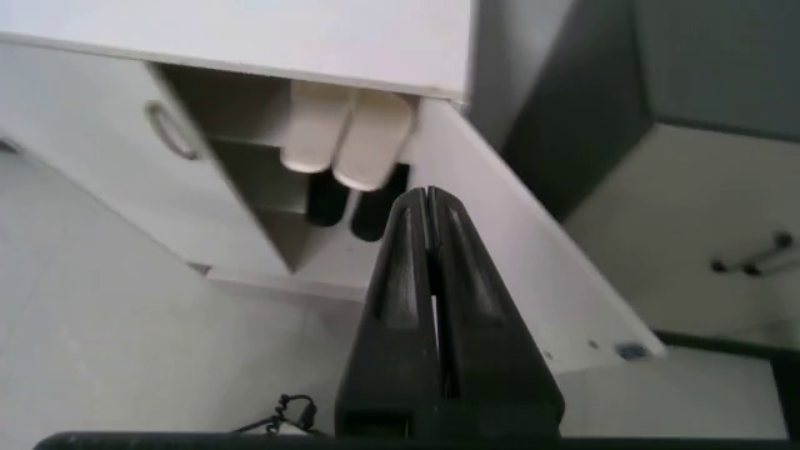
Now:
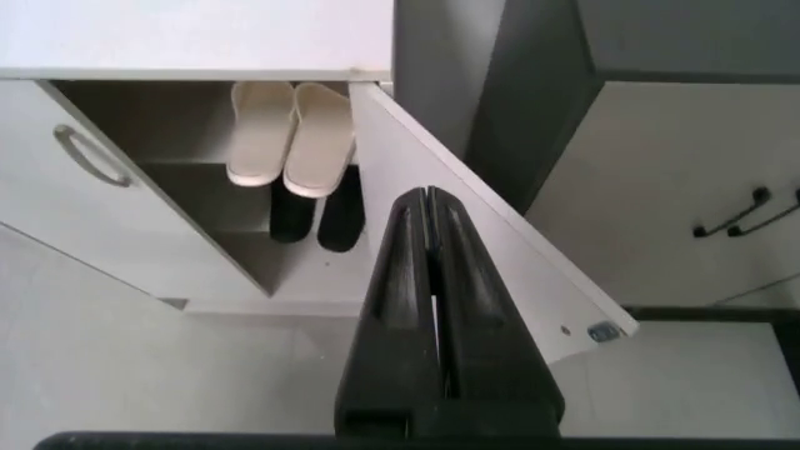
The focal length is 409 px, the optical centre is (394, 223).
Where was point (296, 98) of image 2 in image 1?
[354, 96]
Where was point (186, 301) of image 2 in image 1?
[210, 268]
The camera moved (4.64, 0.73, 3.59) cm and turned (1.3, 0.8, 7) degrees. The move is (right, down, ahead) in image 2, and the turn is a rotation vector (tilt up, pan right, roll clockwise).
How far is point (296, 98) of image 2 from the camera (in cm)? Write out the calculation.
Match in image 1: (354, 96)
Lens distortion: small
Corrected for the turn = (354, 96) rotated by (-1.3, -0.8, -7) degrees = (334, 112)
Shift in x = 334 − 296 = 38 px
Pixels from centre = 334 − 394 = -60 px
Depth = (focal length × move right − pixels from centre × move ahead) ÷ shift = (409 × 4.64 − (-60) × 3.59) ÷ 38 = (1897.76 − (-215.4)) ÷ 38 = 2113.16 ÷ 38 = 55.6 cm
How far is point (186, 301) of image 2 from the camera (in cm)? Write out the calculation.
Match in image 1: (210, 268)
Lens distortion: small
Corrected for the turn = (210, 268) rotated by (-1.3, -0.8, -7) degrees = (210, 300)
Shift in x = 210 − 186 = 24 px
Pixels from centre = 210 − 394 = -184 px
Depth = (focal length × move right − pixels from centre × move ahead) ÷ shift = (409 × 4.64 − (-184) × 3.59) ÷ 24 = (1897.76 − (-660.56)) ÷ 24 = 2558.32 ÷ 24 = 106.6 cm
